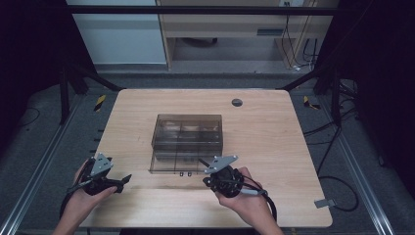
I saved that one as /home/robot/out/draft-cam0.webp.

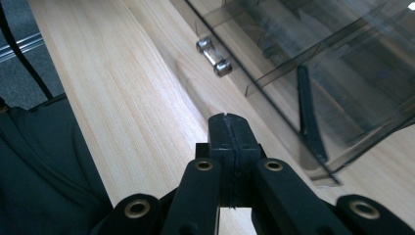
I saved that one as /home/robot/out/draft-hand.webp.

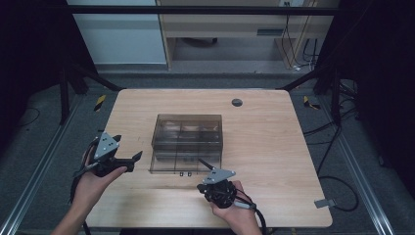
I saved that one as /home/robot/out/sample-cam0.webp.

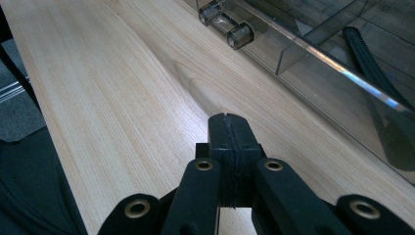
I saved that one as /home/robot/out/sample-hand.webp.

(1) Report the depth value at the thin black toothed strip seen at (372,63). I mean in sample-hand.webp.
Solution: Around 104 millimetres.
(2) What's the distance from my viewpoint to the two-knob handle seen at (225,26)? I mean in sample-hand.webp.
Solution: Around 113 millimetres.
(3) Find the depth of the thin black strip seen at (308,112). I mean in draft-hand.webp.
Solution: Around 149 millimetres.
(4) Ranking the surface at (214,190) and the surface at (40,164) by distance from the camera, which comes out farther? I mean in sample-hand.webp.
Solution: The surface at (40,164).
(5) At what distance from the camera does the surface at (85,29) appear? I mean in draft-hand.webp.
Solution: Around 281 millimetres.
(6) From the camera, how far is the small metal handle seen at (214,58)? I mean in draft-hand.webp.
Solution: Around 160 millimetres.
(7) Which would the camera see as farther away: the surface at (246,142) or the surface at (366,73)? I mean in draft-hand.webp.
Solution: The surface at (366,73).
